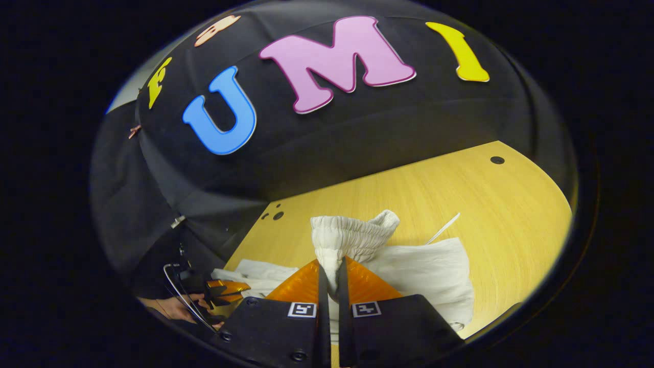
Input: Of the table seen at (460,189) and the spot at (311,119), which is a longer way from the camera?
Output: the spot at (311,119)
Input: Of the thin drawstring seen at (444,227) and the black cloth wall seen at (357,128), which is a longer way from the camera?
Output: the black cloth wall
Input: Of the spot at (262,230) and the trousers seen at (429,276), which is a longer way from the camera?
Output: the spot at (262,230)
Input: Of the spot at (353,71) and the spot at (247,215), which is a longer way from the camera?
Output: the spot at (247,215)
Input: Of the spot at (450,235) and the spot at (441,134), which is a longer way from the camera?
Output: the spot at (441,134)
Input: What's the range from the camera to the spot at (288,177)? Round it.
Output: about 60 cm
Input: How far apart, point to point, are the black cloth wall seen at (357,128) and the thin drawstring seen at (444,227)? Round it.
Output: about 38 cm
